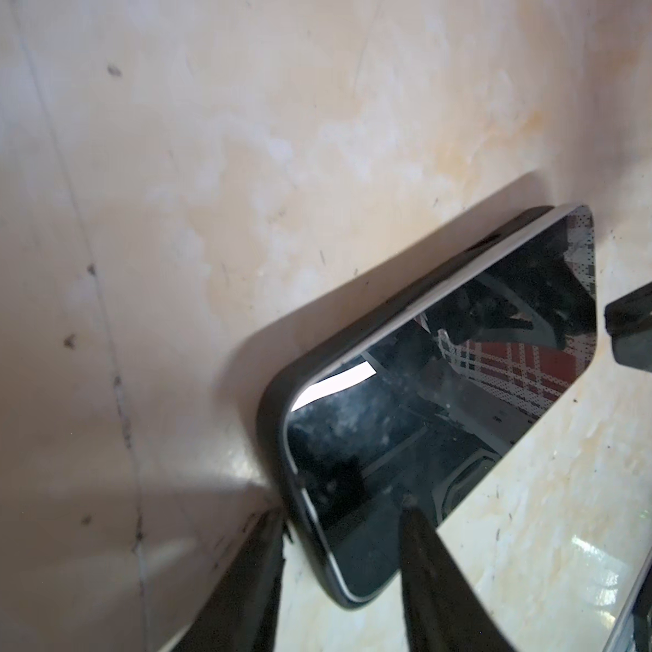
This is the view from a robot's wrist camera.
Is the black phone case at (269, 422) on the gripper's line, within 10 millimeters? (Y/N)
N

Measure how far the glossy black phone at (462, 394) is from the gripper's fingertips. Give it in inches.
2.1 inches

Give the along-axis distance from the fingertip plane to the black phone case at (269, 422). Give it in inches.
0.2 inches

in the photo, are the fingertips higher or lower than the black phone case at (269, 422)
lower

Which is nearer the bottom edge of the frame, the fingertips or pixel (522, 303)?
the fingertips

